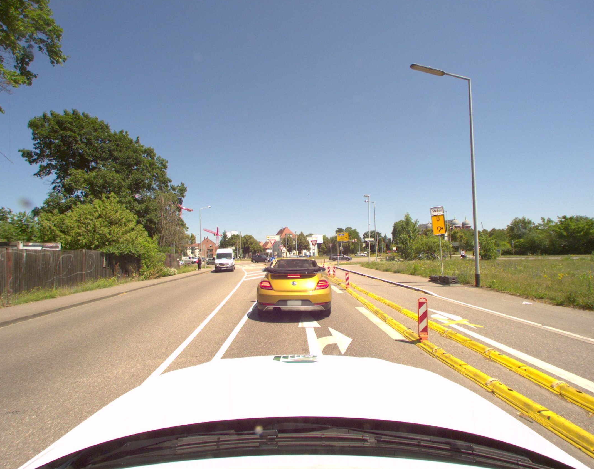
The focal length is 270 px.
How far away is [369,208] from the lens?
3183 cm

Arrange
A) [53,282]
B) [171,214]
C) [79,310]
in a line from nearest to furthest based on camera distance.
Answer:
[79,310], [53,282], [171,214]

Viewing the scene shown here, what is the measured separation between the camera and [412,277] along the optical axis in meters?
15.1

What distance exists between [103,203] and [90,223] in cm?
170

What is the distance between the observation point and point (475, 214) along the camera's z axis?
11.0m

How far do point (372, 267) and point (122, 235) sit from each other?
69.7ft

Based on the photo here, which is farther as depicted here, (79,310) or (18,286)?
(18,286)

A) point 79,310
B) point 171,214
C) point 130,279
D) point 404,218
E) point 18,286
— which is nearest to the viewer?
point 79,310

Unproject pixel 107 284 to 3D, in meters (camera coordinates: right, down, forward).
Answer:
(-10.34, 2.70, 14.32)

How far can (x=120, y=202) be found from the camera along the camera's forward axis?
23803 mm

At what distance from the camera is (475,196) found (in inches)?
435

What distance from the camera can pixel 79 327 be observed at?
617 centimetres

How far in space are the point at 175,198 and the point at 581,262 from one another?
41.1m

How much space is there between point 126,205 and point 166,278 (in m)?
8.28

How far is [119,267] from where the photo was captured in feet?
55.5

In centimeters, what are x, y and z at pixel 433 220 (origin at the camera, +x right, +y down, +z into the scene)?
(630, -59, 1270)

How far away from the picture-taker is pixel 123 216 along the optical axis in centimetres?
2134

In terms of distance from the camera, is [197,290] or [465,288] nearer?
[465,288]

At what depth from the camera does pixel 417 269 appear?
16837mm

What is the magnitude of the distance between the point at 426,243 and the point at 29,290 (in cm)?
3556

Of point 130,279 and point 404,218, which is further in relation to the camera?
point 404,218

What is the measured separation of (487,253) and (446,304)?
108 ft

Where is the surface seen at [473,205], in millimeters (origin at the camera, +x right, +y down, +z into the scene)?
(6983, -1131, 10972)
